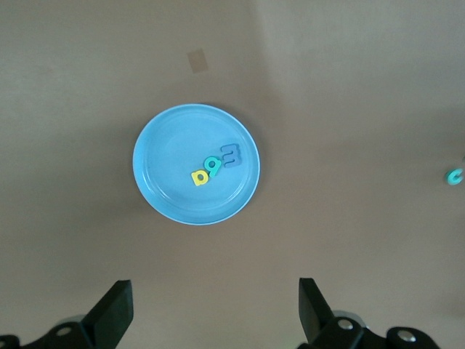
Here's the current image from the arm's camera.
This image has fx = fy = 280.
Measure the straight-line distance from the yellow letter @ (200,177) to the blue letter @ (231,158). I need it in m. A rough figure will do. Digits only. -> 0.06
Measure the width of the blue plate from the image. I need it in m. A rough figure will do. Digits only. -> 0.20
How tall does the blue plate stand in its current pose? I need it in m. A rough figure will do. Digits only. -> 0.02
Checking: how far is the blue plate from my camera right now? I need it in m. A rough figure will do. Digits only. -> 0.46
